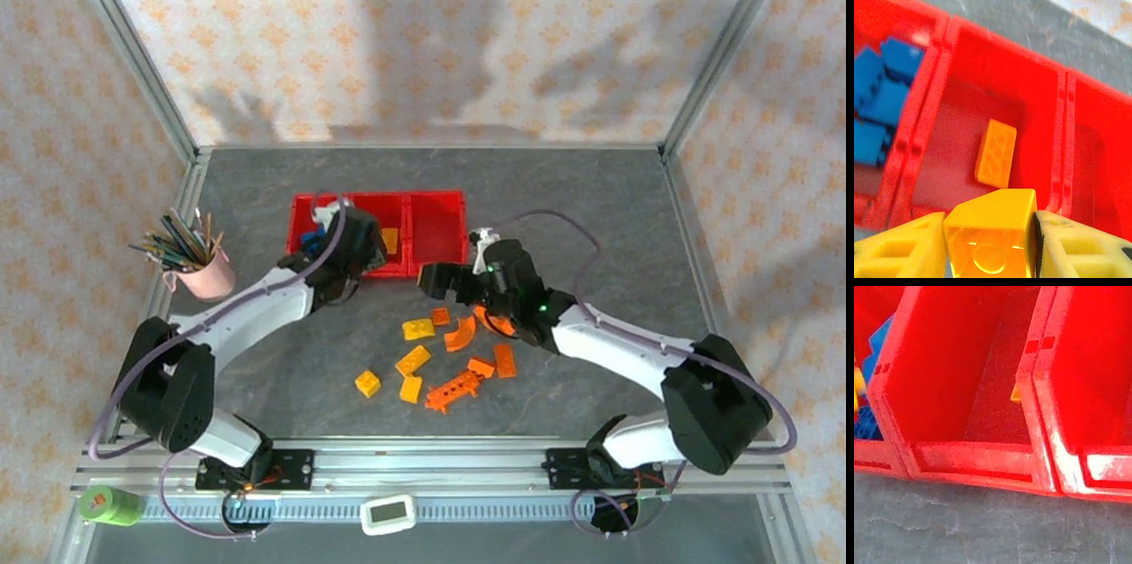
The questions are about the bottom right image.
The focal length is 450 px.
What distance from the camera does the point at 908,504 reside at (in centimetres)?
34.3

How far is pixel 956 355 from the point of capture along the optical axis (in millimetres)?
326

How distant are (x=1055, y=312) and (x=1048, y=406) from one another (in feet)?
0.14

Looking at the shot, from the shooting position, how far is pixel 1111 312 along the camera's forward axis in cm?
24.4

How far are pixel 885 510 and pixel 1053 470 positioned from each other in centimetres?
18.2

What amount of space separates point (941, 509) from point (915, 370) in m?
0.10

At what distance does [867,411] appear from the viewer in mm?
387

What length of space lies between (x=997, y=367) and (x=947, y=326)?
1.89 inches

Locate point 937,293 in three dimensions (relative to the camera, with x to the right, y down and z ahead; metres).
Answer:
(-0.038, -0.088, 0.314)

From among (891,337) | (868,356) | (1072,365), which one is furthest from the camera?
(868,356)

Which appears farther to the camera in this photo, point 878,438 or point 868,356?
point 868,356

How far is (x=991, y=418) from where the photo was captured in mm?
323

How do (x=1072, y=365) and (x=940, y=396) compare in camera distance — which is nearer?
(x=1072, y=365)

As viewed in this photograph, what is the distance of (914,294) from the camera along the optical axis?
0.30 metres

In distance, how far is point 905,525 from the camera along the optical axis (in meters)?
0.33

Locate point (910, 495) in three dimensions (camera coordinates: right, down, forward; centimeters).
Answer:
(-6.4, 5.5, 34.5)

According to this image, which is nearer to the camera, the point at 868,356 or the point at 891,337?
the point at 891,337

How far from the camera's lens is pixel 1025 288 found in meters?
0.36

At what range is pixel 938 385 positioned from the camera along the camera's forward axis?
12.30 inches

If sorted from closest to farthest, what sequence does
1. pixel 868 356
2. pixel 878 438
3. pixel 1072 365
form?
pixel 1072 365
pixel 878 438
pixel 868 356

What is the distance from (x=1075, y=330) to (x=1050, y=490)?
0.263 feet

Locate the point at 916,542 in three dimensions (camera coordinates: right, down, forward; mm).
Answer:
(-56, 86, 319)

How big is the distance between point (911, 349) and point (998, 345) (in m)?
0.08
